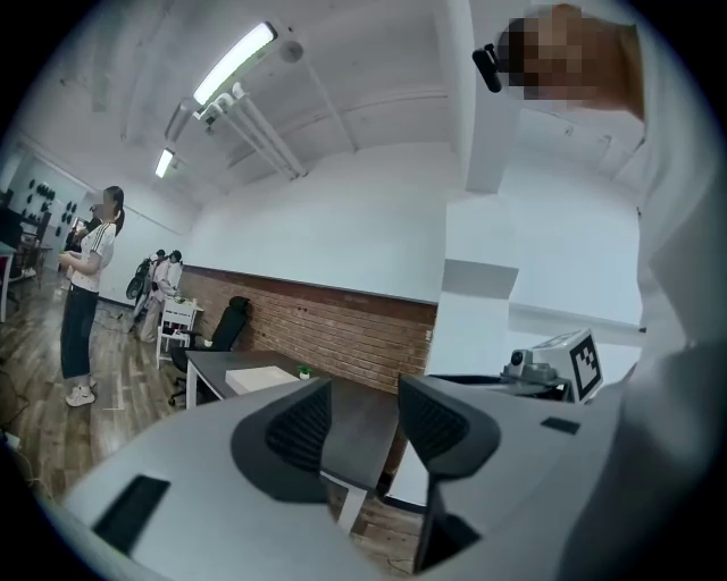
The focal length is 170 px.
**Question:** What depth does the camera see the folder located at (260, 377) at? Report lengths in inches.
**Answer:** 28.5 inches

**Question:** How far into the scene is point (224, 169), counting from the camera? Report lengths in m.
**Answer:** 2.127 metres

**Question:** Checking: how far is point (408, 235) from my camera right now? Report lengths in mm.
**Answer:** 1198 millimetres

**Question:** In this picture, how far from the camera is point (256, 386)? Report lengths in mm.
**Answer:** 619 millimetres

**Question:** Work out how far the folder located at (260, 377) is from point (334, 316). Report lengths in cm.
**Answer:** 73.6 centimetres

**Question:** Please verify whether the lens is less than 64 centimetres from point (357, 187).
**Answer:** no

